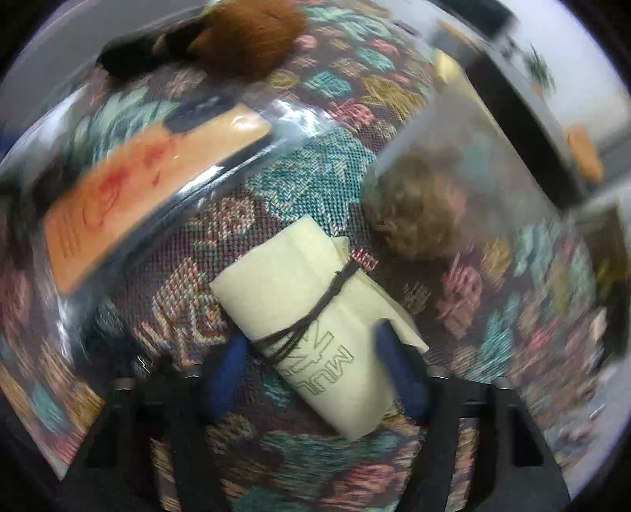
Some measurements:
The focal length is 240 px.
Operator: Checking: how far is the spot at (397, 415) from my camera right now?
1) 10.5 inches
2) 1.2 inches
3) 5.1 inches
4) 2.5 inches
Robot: 3
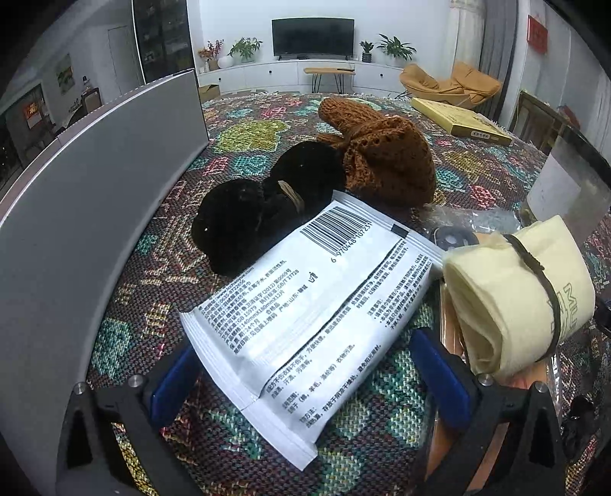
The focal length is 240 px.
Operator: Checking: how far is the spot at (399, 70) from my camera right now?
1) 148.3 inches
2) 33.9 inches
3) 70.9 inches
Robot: 3
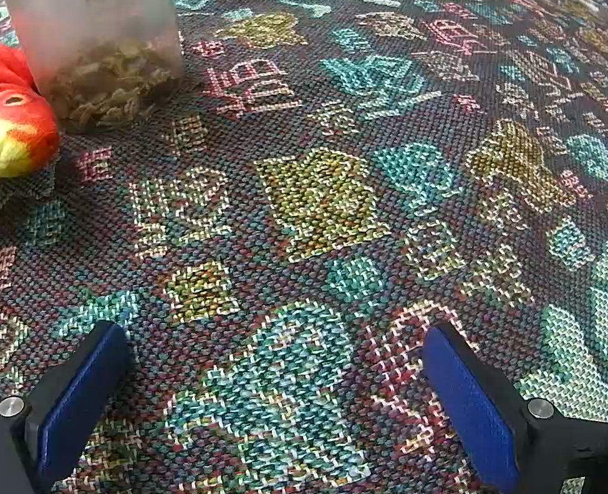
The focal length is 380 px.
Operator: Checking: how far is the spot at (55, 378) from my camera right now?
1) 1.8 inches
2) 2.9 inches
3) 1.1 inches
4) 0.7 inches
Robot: 2
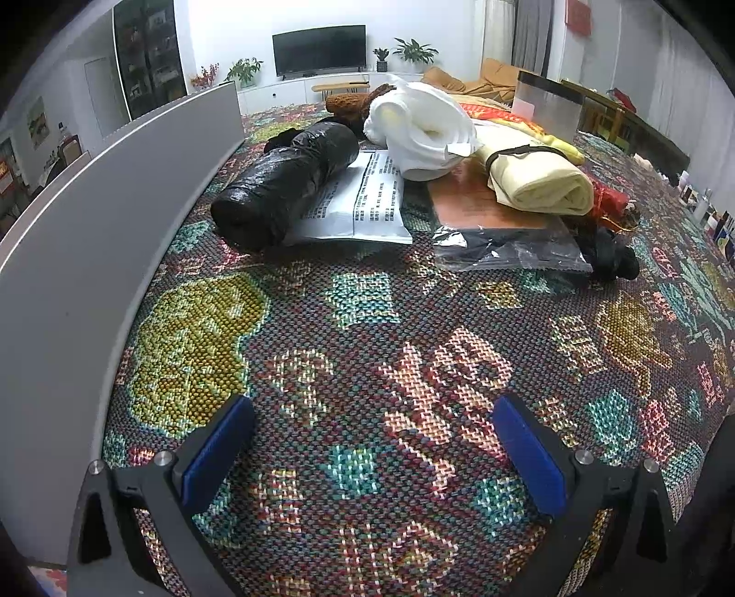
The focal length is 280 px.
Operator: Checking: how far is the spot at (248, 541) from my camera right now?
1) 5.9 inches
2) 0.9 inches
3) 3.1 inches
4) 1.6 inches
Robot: 3
